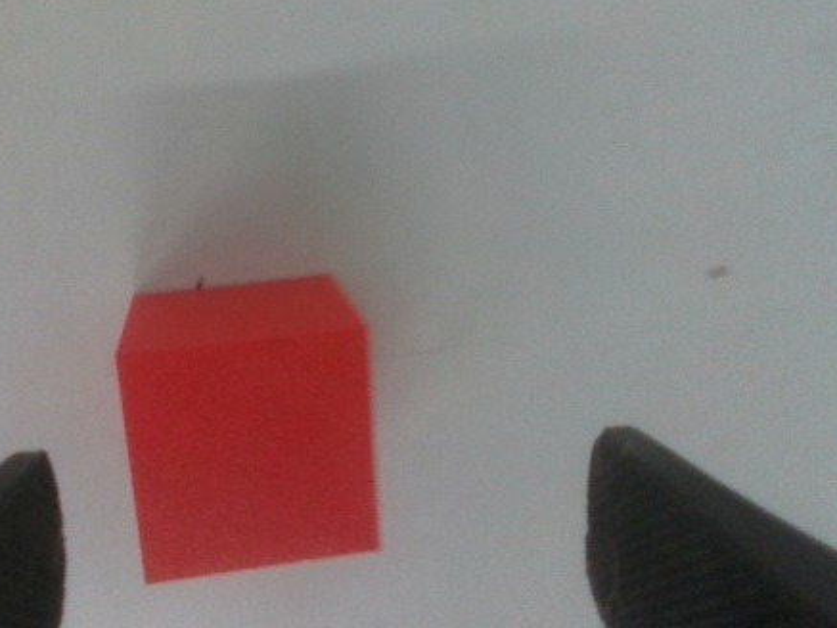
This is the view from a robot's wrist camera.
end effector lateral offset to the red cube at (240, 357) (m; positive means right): -0.016
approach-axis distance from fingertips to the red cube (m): 0.045
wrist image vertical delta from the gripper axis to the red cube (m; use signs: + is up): 0.002
